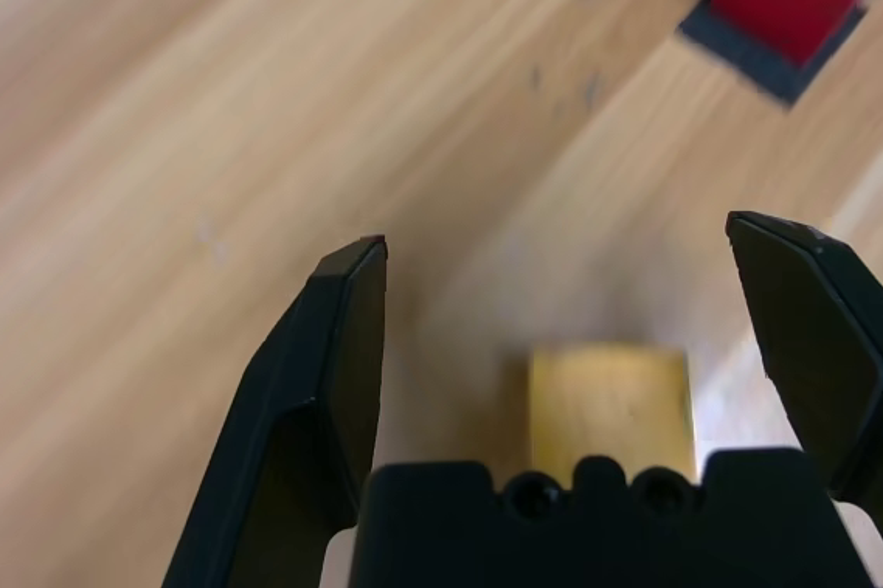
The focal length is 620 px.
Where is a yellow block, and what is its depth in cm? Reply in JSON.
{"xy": [616, 402], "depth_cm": 16.9}
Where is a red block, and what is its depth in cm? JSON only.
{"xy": [786, 3], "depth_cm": 19.6}
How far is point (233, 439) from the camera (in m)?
0.071
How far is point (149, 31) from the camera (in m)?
0.221
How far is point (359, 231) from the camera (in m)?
0.195
